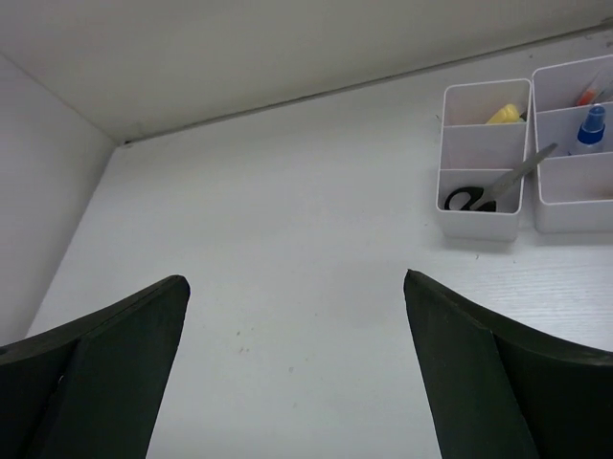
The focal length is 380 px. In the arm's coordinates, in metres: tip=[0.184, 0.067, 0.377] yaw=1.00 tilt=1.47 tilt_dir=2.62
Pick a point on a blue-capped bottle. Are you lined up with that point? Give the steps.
Blue-capped bottle: pixel (590, 136)
Where the gripper would land if lowered vertically: (430, 409)
Gap right in the image ≈ 0.225 m
Gap up in the image ≈ 0.237 m
Image right, in the arm's axes = (cos(yaw), sin(yaw)) = (cos(1.00), sin(1.00)) = (0.540, 0.841)
Image up, in the arm's axes = (-sin(yaw), cos(yaw)) = (-0.841, 0.540)
Move = gap right × image right + gap up × image up = 0.225 × (0.540, 0.841) + 0.237 × (-0.841, 0.540) = (-0.078, 0.317) m
Target = tip + move = (0.184, 0.067) + (-0.078, 0.317) = (0.106, 0.384) m
Length of the move = √((-0.078)² + 0.317²) = 0.326 m
Lined up (within 0.02 m)? 0.326 ≥ 0.02, so no
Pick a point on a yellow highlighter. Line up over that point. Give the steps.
Yellow highlighter: pixel (508, 114)
Where the gripper would land if lowered vertically: (430, 409)
Gap right in the image ≈ 0.158 m
Gap up in the image ≈ 0.288 m
Image right, in the arm's axes = (cos(yaw), sin(yaw)) = (cos(1.00), sin(1.00)) = (0.540, 0.841)
Image up, in the arm's axes = (-sin(yaw), cos(yaw)) = (-0.841, 0.540)
Move = gap right × image right + gap up × image up = 0.158 × (0.540, 0.841) + 0.288 × (-0.841, 0.540) = (-0.157, 0.288) m
Target = tip + move = (0.184, 0.067) + (-0.157, 0.288) = (0.027, 0.355) m
Length of the move = √((-0.157)² + 0.288²) = 0.328 m
Already lined up (within 0.02 m)? 0.328 ≥ 0.02, so no
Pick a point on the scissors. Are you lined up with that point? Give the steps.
Scissors: pixel (482, 201)
Where the gripper would land if lowered vertically: (430, 409)
Gap right in the image ≈ 0.111 m
Gap up in the image ≈ 0.225 m
Image right, in the arm's axes = (cos(yaw), sin(yaw)) = (cos(1.00), sin(1.00)) = (0.540, 0.841)
Image up, in the arm's axes = (-sin(yaw), cos(yaw)) = (-0.841, 0.540)
Move = gap right × image right + gap up × image up = 0.111 × (0.540, 0.841) + 0.225 × (-0.841, 0.540) = (-0.129, 0.215) m
Target = tip + move = (0.184, 0.067) + (-0.129, 0.215) = (0.055, 0.282) m
Length of the move = √((-0.129)² + 0.215²) = 0.251 m
Lined up (within 0.02 m)? 0.251 ≥ 0.02, so no
